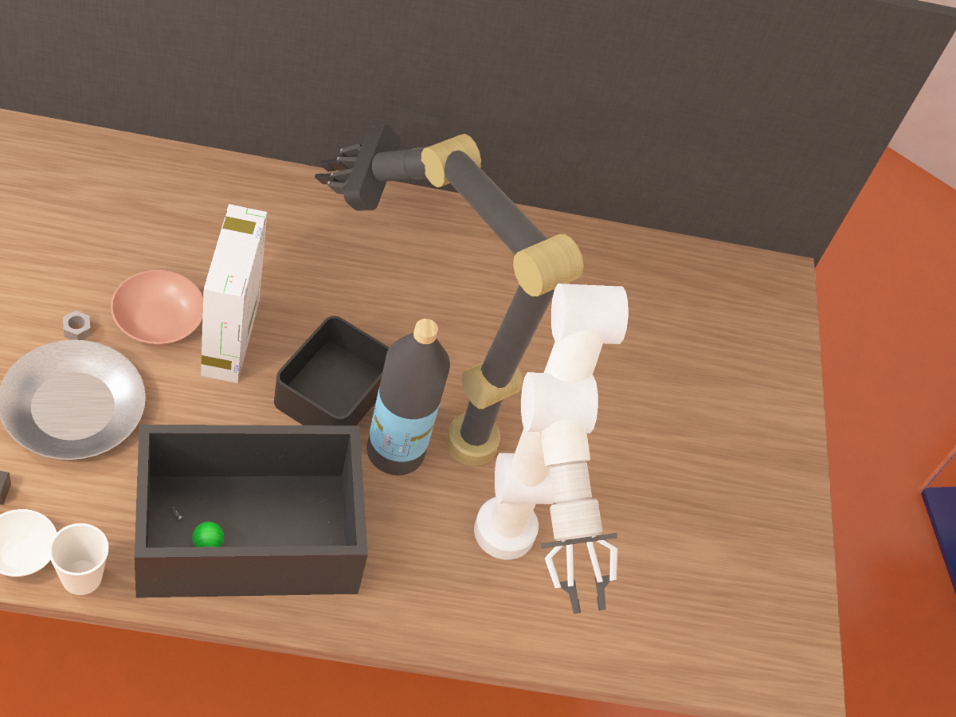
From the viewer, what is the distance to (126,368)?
2108 millimetres

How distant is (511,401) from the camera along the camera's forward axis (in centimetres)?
222.0

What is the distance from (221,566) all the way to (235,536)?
0.13m

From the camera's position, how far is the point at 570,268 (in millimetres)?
1757

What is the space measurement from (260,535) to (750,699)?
2.371ft

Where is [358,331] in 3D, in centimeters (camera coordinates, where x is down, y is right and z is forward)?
(-4.0, -18.0, 216.2)

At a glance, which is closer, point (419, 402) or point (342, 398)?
point (419, 402)

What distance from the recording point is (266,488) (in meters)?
2.06

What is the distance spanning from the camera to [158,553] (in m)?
1.84

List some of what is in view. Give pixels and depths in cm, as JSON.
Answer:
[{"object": "bowl", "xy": [24, 542], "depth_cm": 194.3}, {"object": "box", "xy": [233, 293], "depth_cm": 197.7}]

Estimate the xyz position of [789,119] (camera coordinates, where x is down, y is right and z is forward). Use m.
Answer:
(-0.374, 0.488, 2.246)

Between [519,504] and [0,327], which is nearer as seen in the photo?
[519,504]

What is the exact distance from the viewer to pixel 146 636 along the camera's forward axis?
2698 millimetres

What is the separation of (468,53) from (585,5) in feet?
0.66

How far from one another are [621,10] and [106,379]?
36.56 inches

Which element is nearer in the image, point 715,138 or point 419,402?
point 419,402

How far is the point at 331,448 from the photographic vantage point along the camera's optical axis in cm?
202.2

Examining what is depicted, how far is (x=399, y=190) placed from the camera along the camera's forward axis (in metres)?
2.43
